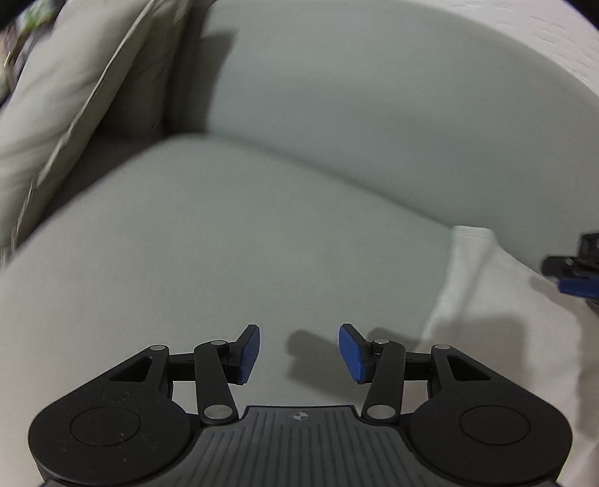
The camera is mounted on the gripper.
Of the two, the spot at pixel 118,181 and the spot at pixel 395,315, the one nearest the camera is the spot at pixel 395,315.
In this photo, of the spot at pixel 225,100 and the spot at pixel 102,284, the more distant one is the spot at pixel 225,100.
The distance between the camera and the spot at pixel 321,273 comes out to 268 mm.
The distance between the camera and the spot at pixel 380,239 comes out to 302 mm.
